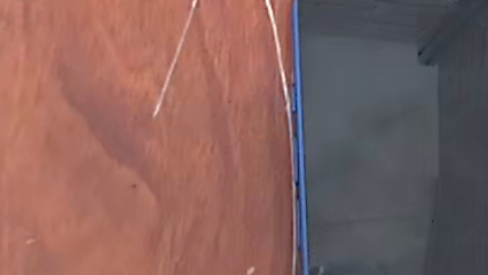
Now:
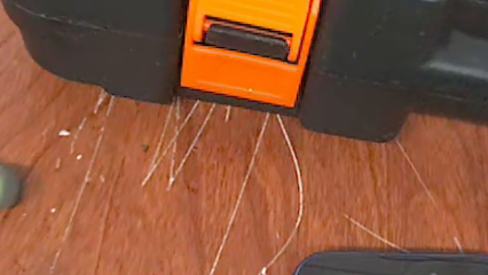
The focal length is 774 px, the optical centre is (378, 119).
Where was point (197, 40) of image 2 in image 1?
out of view
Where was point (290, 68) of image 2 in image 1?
out of view
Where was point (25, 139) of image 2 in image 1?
out of view
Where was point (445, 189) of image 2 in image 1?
out of view
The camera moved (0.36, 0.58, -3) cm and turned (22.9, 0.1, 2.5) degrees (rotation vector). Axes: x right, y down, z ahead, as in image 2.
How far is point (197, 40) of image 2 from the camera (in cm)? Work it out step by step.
Match in image 1: out of view, so can't triangulate
Estimated depth ≈ 21.4 cm
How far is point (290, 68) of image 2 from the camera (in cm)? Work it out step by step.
Match in image 1: out of view, so can't triangulate
Estimated depth ≈ 22.2 cm
